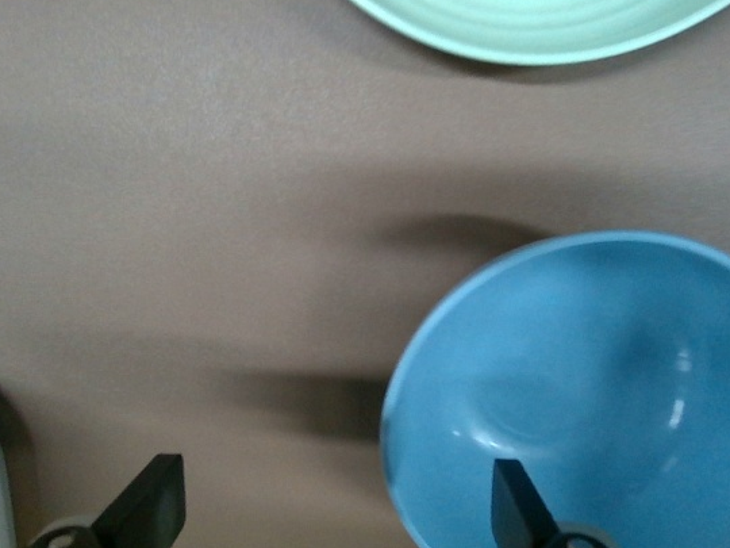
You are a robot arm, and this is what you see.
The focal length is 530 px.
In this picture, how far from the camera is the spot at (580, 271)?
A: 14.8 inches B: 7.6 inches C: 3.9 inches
B
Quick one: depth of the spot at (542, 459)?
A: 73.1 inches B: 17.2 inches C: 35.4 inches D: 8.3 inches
D
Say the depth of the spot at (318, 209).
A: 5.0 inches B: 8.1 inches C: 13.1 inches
B
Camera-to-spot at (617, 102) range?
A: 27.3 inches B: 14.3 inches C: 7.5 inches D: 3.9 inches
C
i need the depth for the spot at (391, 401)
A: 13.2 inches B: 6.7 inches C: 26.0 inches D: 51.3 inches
B
